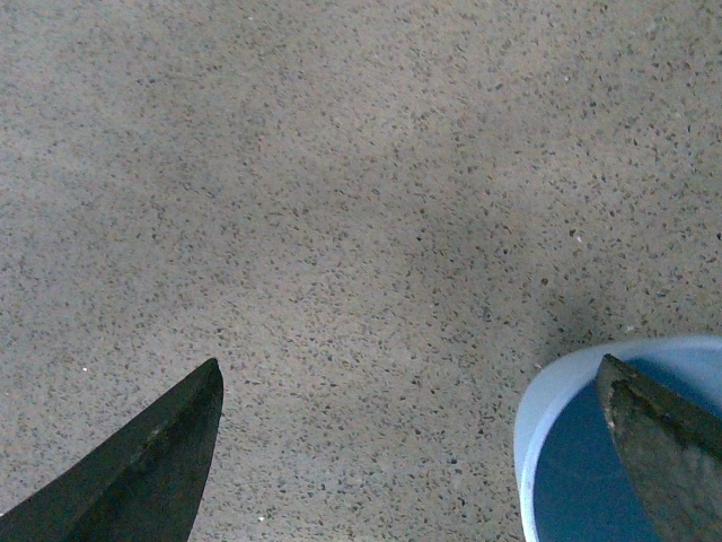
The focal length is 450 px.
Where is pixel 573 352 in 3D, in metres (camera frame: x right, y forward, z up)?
(0.098, 0.205, -0.035)

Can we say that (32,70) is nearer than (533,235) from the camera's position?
No

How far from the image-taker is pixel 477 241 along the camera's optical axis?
22.2 centimetres

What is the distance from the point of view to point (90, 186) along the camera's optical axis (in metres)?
0.283

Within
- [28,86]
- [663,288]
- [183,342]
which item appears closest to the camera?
[663,288]

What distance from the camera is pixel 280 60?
259mm

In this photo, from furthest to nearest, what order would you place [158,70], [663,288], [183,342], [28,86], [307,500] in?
[28,86], [158,70], [183,342], [307,500], [663,288]

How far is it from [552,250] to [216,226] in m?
0.181

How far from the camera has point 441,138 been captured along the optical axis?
0.231 metres

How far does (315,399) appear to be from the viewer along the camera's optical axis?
234mm

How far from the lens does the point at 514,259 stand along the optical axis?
8.53 inches

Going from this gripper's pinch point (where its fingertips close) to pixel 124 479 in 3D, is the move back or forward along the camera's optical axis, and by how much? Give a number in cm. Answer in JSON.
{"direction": "back", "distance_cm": 3.7}

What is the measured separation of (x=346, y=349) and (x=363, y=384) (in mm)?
20

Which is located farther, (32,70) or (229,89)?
(32,70)

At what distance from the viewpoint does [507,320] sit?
0.215 m

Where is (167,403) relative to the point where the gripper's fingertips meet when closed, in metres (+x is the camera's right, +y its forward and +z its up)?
(-0.044, -0.020, -0.002)

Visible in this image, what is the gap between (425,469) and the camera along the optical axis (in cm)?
21.8

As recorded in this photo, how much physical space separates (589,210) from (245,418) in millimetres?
204

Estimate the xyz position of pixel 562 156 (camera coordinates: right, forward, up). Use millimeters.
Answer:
(97, 216, 58)

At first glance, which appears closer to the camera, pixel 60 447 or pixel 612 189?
pixel 612 189

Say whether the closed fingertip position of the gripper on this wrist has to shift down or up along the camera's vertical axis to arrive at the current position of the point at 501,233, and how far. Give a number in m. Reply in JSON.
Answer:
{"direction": "up", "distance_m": 0.043}

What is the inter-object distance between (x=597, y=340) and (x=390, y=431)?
4.19 inches

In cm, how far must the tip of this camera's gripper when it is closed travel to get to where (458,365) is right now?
12.5

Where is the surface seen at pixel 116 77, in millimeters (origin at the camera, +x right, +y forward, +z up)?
(-157, 288, 129)

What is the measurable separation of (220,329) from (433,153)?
0.150 metres

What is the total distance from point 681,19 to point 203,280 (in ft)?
0.898

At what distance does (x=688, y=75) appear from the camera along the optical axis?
206mm
